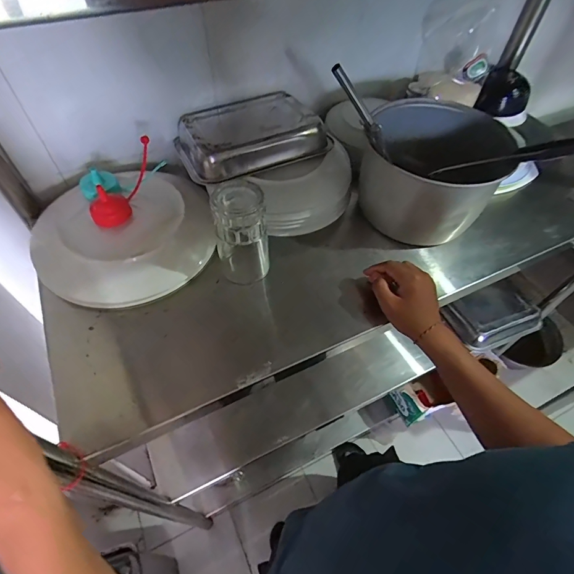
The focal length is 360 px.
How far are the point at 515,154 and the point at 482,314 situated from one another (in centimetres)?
51.5

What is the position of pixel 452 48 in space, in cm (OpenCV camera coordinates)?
(33.7, -48.5, 73.9)

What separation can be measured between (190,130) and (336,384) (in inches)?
28.45

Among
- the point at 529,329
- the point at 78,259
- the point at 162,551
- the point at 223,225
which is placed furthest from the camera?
the point at 162,551

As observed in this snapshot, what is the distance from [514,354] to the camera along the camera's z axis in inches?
71.88

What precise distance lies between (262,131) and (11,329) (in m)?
0.614

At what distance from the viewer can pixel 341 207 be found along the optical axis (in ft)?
2.135

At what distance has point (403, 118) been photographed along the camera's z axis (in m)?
0.668

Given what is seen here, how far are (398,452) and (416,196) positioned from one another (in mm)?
1267

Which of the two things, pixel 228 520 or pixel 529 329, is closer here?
pixel 529 329

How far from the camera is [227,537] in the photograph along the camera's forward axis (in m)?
1.309

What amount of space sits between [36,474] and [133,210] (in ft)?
1.400

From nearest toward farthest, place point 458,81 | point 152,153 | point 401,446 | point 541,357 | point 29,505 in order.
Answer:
point 29,505 → point 152,153 → point 458,81 → point 401,446 → point 541,357

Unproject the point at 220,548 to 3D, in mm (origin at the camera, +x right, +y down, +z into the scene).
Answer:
(-237, 939, 1285)

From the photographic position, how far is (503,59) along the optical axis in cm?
92.8

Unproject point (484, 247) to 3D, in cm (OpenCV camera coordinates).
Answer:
(35.2, -7.0, 64.0)

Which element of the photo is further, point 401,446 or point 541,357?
point 541,357

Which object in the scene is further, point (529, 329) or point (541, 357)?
point (541, 357)

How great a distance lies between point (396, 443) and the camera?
1.481 m

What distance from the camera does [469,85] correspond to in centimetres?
77.9

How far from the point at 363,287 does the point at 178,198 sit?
0.345m

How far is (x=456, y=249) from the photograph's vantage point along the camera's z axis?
0.637 m

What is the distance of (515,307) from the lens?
953 millimetres
